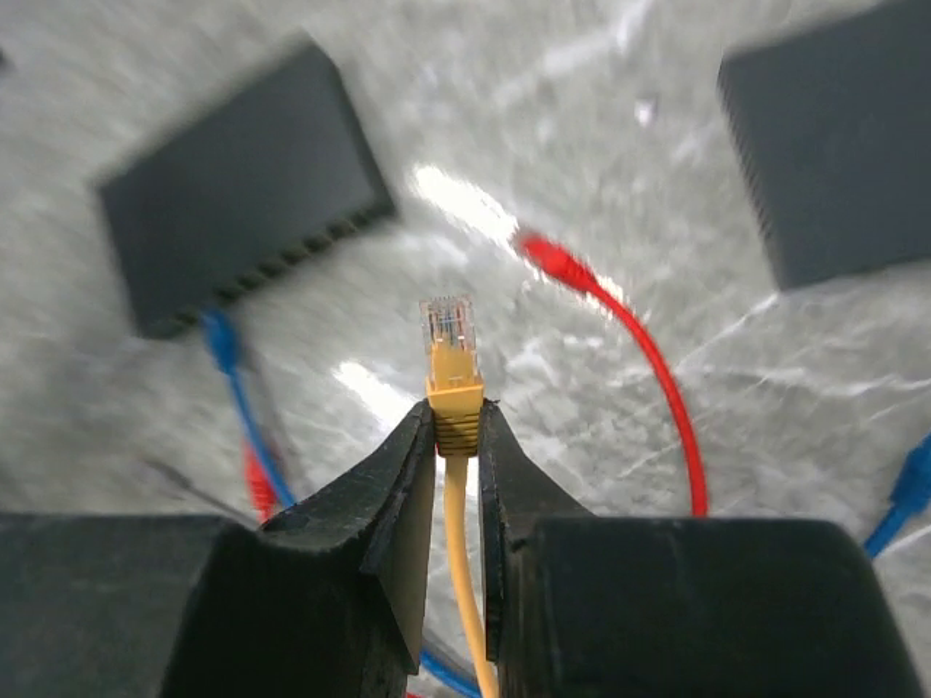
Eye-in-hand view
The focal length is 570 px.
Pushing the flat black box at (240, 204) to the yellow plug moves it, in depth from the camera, closer
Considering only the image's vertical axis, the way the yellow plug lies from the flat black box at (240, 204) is down.
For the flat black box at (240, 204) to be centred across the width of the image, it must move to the right.
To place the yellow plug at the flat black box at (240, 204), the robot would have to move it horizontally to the left in the image.
